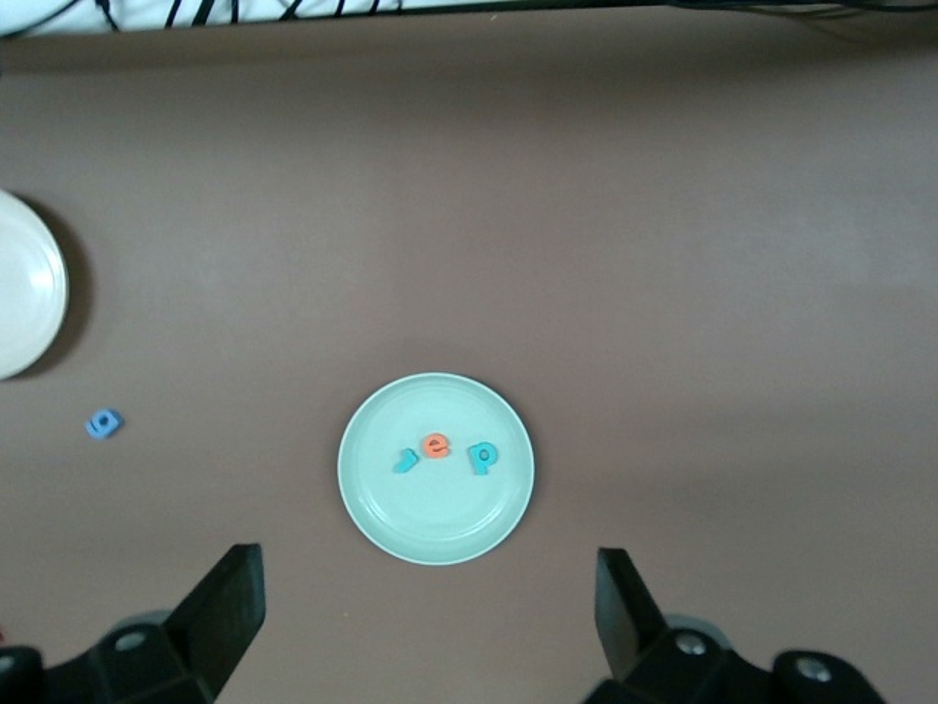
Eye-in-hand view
| the blue plate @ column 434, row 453 from gripper fingertips | 43.0 centimeters |
